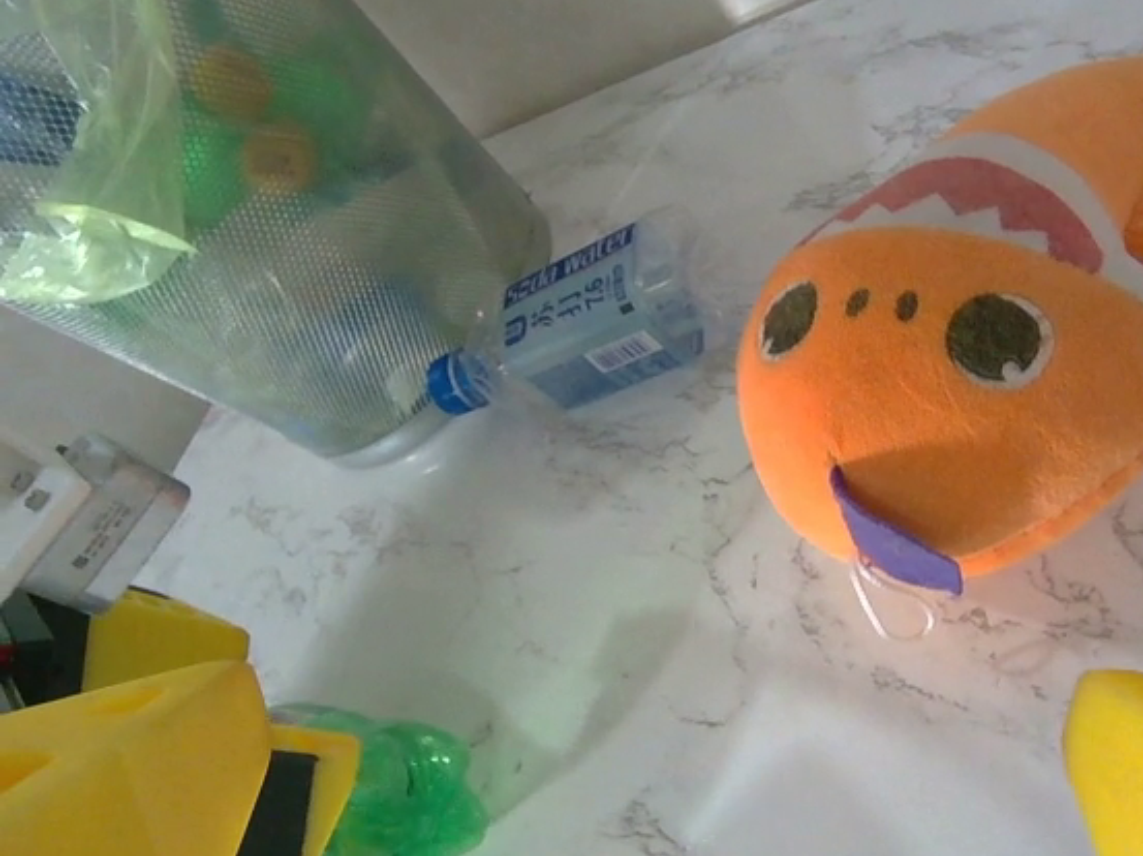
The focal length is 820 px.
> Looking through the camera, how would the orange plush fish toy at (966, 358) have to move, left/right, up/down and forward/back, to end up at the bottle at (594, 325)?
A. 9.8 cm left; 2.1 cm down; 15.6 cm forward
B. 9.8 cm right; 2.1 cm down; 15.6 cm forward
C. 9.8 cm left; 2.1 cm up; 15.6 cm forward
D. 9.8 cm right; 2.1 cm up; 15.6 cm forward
C.
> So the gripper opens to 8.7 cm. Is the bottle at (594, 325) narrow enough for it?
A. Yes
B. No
A.
